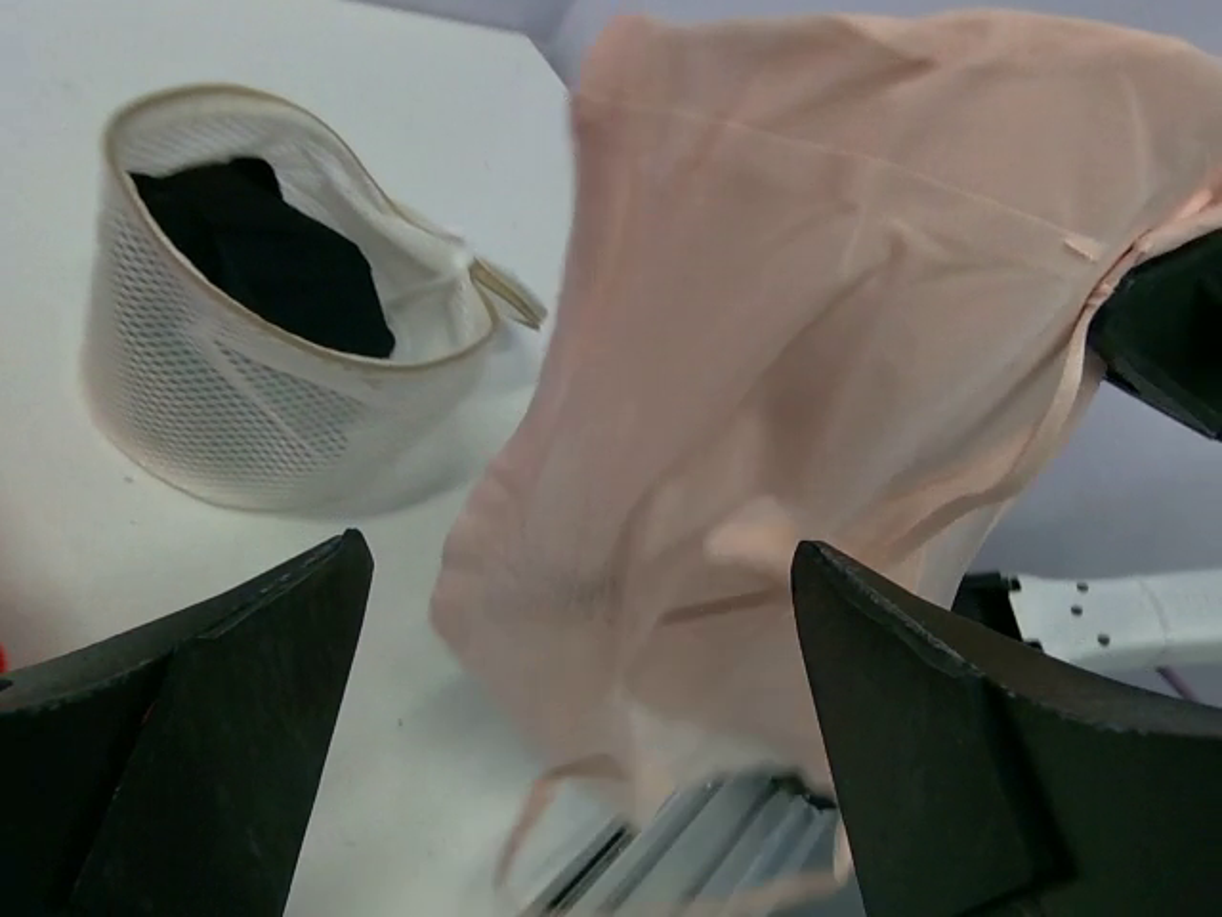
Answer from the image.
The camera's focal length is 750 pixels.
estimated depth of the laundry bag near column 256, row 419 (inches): 13
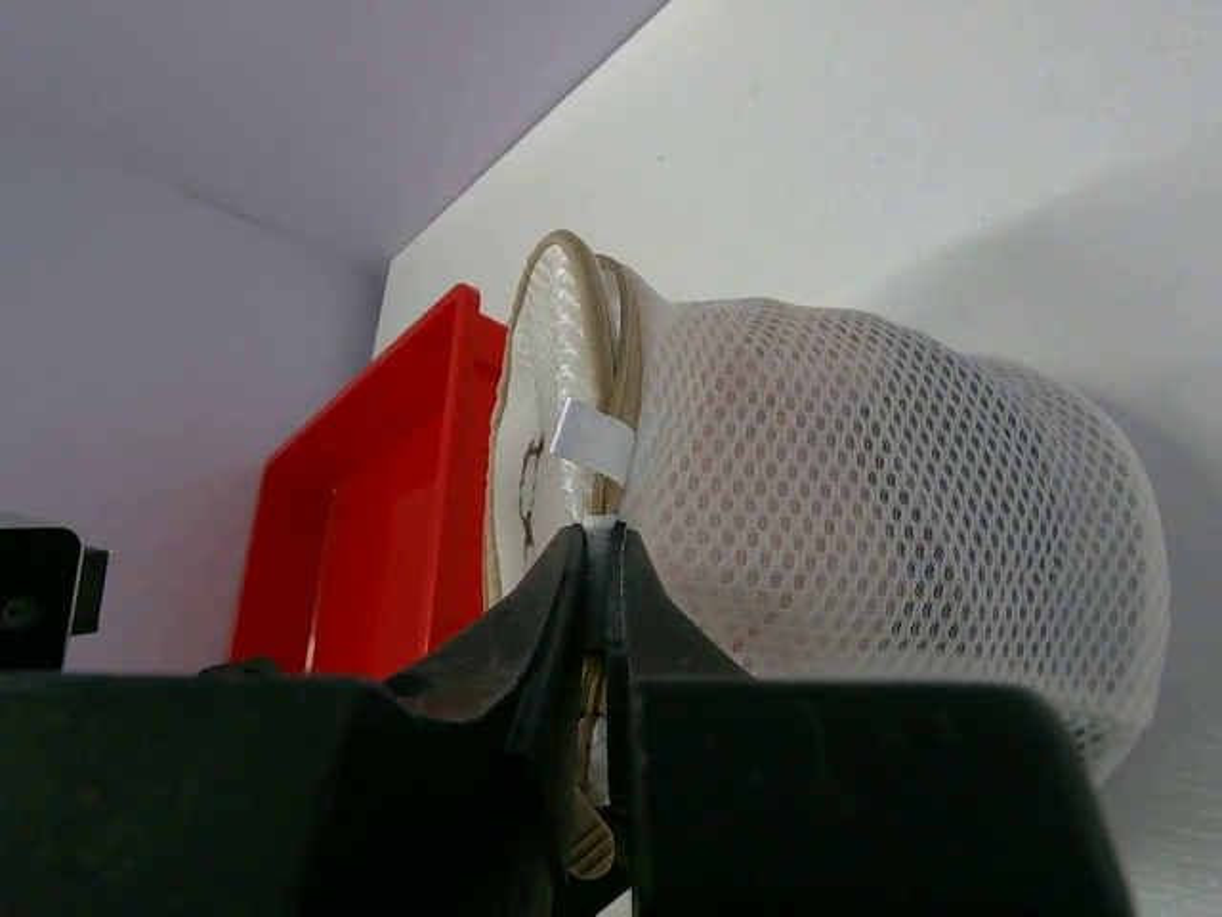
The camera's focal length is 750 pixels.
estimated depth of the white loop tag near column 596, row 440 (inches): 6
